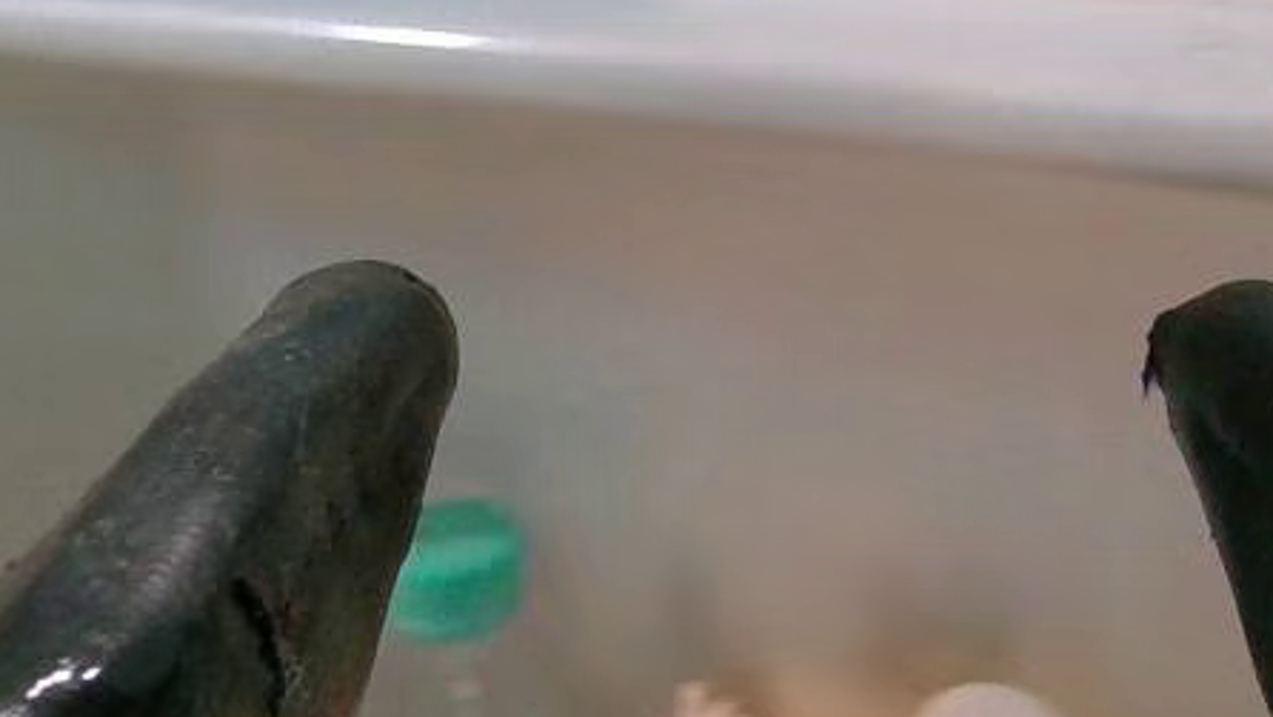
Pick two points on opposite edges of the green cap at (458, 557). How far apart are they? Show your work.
Real span: about 2.6 cm
Endpoints: (458, 501), (458, 641)
Span in the image = 641 - 501 = 140 px
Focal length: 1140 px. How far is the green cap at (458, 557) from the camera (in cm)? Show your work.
Distance = focal length * real span / span in the image = 1140 * 2.6 / 140 = 21.2 cm
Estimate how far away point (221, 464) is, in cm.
6.4
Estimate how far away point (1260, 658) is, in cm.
8.5
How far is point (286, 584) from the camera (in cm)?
6.4
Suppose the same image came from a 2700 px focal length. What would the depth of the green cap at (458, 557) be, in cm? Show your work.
Distance = focal length * real span / span in the image = 2700 * 2.6 / 140 = 50.1 cm
